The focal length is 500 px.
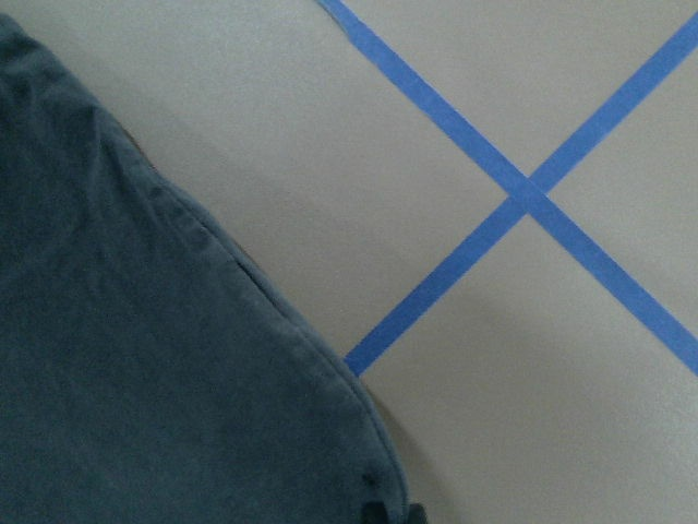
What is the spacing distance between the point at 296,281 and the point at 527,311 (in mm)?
97

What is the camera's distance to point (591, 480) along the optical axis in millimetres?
198

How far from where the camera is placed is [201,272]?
0.210 m

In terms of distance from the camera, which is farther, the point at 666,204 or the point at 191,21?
the point at 191,21

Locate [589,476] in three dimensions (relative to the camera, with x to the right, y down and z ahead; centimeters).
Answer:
(9.4, 8.5, 19.8)

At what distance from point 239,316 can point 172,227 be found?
0.155 feet

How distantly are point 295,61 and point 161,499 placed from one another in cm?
19.5

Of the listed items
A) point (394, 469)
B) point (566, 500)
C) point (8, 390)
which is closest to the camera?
point (394, 469)

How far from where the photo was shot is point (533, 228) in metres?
0.207

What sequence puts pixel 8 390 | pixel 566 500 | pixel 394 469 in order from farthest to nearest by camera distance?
1. pixel 8 390
2. pixel 566 500
3. pixel 394 469

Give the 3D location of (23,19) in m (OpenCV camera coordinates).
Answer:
(-0.159, -0.117, 0.244)

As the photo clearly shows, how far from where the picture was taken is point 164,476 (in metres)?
0.209

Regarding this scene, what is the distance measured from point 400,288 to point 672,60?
144 mm

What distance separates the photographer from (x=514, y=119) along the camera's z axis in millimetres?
210

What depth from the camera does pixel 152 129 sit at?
0.758 ft

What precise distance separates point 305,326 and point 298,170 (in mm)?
68

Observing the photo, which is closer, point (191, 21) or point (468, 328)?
point (468, 328)

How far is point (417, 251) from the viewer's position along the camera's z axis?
0.696 ft

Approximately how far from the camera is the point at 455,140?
21.3cm

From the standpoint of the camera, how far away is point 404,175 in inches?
8.46

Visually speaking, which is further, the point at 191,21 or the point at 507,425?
the point at 191,21

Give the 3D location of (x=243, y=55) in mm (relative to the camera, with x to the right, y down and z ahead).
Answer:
(-48, -93, 228)

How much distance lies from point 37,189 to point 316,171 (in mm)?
125
